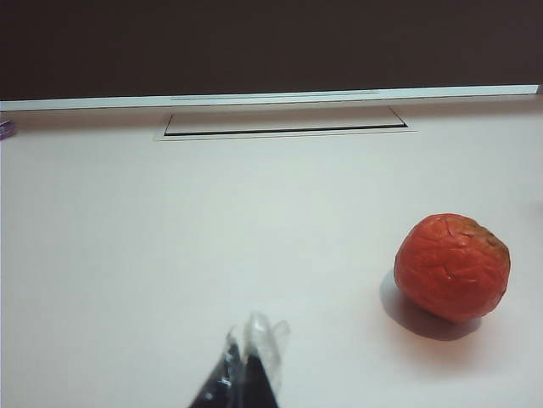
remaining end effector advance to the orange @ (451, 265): 13.1 cm
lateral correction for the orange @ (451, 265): right
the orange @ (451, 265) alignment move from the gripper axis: right: 11.7 cm, down: 7.2 cm
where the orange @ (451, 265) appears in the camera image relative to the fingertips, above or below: above
